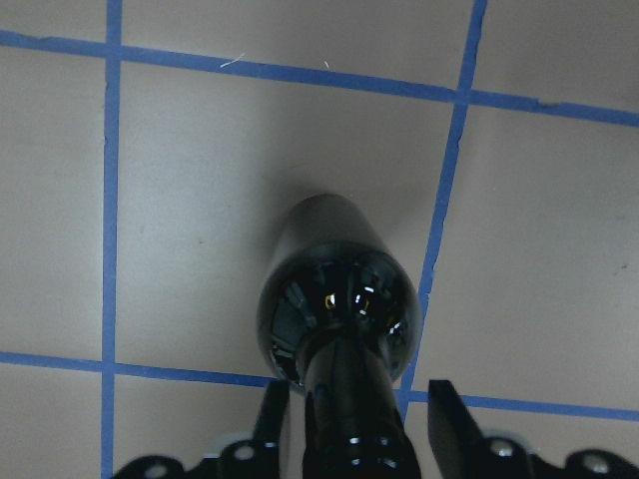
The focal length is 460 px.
depth reading for point 117,407 - 38.1cm
point 11,290 camera range - 35.3cm
spatial distance point 344,249 to point 402,96 - 17.0cm
distance point 117,407 to point 310,19 - 33.7cm
point 261,102 depth (from camera) - 32.2cm
viewer distance to point 310,19 - 30.9cm
farther item, point 344,249 vs point 499,74 - point 499,74
